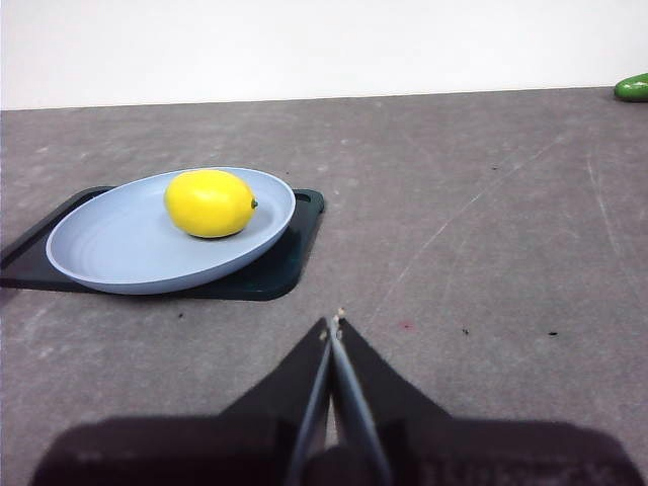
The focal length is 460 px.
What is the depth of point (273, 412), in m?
0.079
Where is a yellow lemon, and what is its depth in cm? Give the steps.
Location: (210, 203)
Edges: (165, 204), (256, 204)
Span in pixels = 256 - 165 = 91 px
Actual span ≈ 7.3 cm
Depth = focal length * actual span / span in pixels = 460 * 7.3 / 91 = 36.9 cm
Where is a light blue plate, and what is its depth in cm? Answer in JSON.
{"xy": [111, 253], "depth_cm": 38.3}
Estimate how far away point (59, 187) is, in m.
0.537
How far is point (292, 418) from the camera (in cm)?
7.8
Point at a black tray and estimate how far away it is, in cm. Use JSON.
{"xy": [284, 265], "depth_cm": 36.1}
